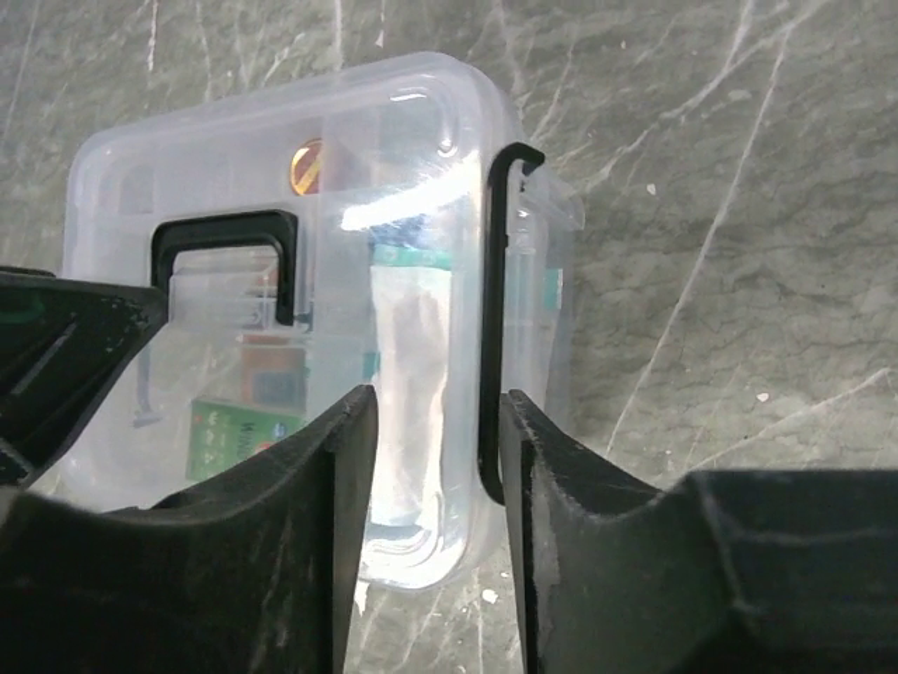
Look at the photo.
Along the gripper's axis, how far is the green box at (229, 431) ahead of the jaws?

2 cm

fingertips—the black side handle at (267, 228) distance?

9 cm

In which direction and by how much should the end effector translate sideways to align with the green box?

left 8 cm

